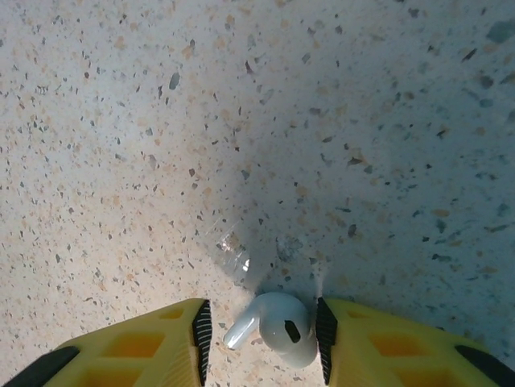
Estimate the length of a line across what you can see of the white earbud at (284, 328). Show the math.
True size ≈ 2.4 cm
Opposite edges: (240, 315), (311, 336)
Size in the image = sqrt((311 - 240)^2 + (336 - 315)^2) = 74 px
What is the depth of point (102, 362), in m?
0.06
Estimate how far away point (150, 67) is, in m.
0.10
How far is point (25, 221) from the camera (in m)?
0.15
